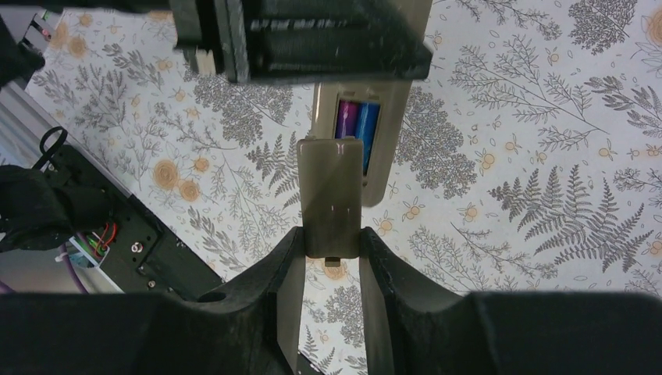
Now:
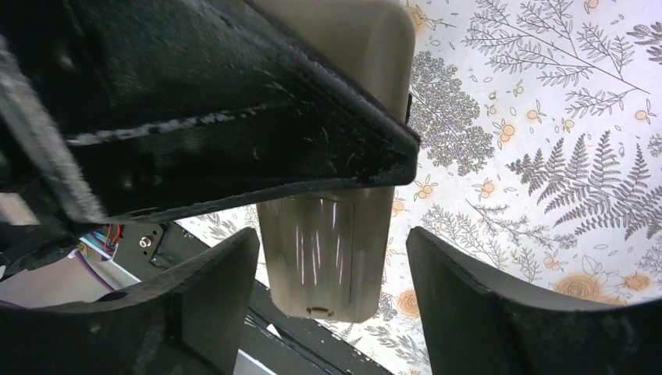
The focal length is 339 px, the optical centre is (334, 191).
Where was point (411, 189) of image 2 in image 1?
[399, 208]
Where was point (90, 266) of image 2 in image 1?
[76, 272]
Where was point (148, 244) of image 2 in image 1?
[140, 250]
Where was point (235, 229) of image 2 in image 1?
[228, 241]
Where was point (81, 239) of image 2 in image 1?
[74, 242]
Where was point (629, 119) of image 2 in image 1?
[594, 155]
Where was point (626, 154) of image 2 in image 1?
[595, 187]
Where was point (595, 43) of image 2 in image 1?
[559, 89]
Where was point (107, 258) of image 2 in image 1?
[94, 265]
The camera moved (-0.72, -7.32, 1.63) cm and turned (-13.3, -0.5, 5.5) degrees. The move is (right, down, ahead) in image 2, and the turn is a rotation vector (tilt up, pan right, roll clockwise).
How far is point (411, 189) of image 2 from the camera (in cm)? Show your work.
Same point in image 1: (399, 208)
Lens distortion: small
Corrected for the turn = (399, 208) rotated by (13.3, 0.5, -5.5) degrees = (401, 122)
Shift in y = 122 - 189 = -67 px
Pixels from centre = 122 - 191 = -69 px
Depth = (focal length × move down - pixels from centre × move ahead) / shift = (339 × (-7.32) - (-69) × 1.63) / (-67) = (-2481.48 - (-112.47)) / (-67) = -2369.01 / (-67) = 35.4 cm
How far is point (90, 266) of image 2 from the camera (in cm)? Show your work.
Same point in image 1: (76, 272)
Lens distortion: small
Corrected for the turn = (76, 272) rotated by (13.3, 0.5, -5.5) degrees = (94, 215)
Shift in y = 215 - 266 = -51 px
Pixels from centre = 215 - 191 = 24 px
Depth = (focal length × move down - pixels from centre × move ahead) / shift = (339 × (-7.32) - 24 × 1.63) / (-51) = (-2481.48 - 39.12) / (-51) = -2520.6 / (-51) = 49.4 cm
